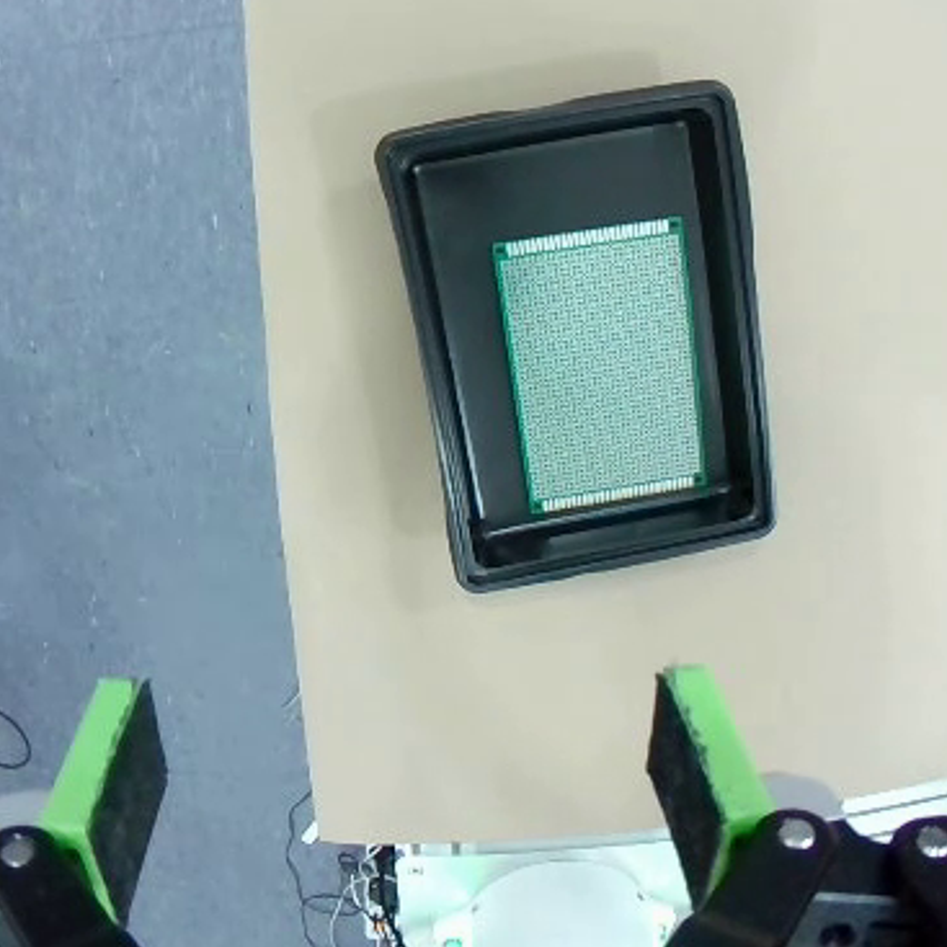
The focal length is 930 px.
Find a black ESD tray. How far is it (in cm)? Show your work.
Pixel: (607, 161)
Opposite edges: (423, 364), (755, 301)
Size in pixels = sqrt((755 - 423)**2 + (364 - 301)**2) = 338 px
Physical size ~ 13.4 cm
Distance = focal length * physical size / size in pixels = 930 * 13.4 / 338 = 36.9 cm
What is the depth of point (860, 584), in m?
0.415
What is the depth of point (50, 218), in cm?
125.6
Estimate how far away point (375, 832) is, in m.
0.460
